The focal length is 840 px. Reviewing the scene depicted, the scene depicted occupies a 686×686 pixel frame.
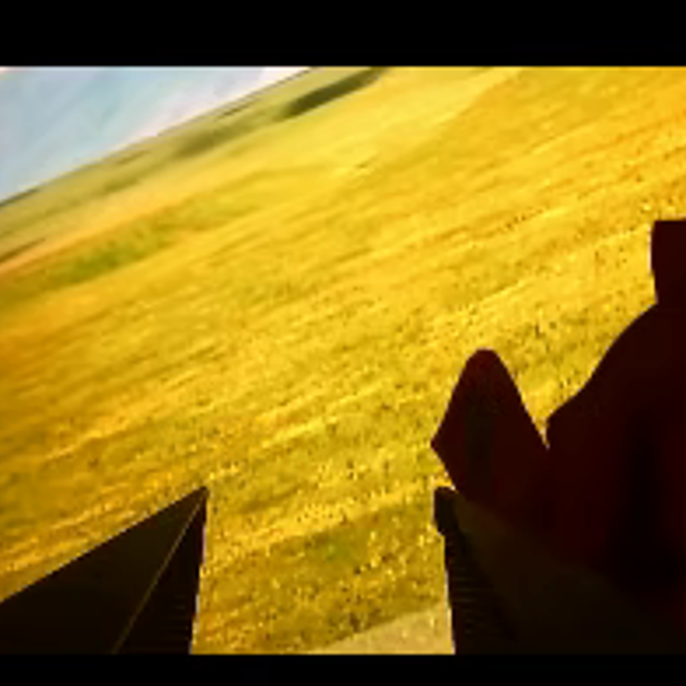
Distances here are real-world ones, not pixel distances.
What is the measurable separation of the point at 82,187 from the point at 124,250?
0.101ft

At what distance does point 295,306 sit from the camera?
1.105 feet

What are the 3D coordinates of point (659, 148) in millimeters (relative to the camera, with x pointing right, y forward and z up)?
(116, 318, 71)

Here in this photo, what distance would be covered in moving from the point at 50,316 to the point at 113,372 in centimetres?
3.6

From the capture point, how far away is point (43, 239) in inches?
13.58

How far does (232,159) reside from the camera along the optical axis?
1.095ft

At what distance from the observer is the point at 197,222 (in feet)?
1.107

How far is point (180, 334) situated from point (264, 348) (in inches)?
1.39

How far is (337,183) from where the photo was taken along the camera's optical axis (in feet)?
1.084

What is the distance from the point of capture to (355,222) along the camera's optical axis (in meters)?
0.331

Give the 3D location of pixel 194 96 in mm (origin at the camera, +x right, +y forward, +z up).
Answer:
(-59, 333, 97)

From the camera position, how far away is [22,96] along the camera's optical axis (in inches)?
13.38

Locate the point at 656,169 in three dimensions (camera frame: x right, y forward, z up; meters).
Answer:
(0.115, 0.319, 0.064)

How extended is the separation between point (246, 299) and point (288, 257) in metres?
0.024

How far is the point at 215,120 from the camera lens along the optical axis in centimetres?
33.3

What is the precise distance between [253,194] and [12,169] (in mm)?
102

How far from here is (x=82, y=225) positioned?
0.343 meters

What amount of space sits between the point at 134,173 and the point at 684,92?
0.689ft
